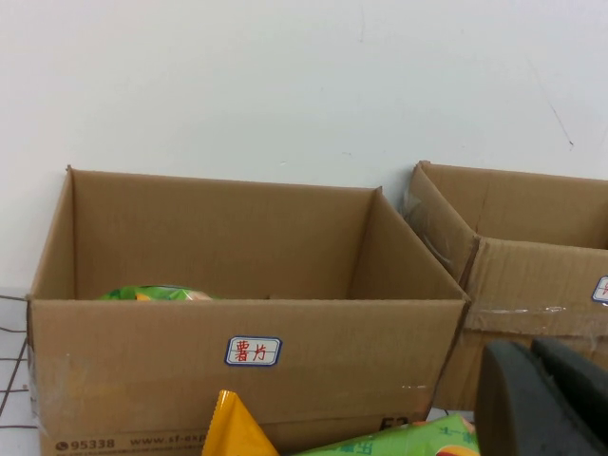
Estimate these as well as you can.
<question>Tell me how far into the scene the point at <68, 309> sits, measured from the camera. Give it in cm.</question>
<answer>35</answer>
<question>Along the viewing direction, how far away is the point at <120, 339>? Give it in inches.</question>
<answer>15</answer>
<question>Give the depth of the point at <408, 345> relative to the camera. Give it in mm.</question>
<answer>444</answer>
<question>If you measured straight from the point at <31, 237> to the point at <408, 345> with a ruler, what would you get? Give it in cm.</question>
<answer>39</answer>
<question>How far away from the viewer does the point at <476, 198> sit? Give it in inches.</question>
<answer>25</answer>
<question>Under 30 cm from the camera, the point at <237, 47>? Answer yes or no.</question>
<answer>No.</answer>
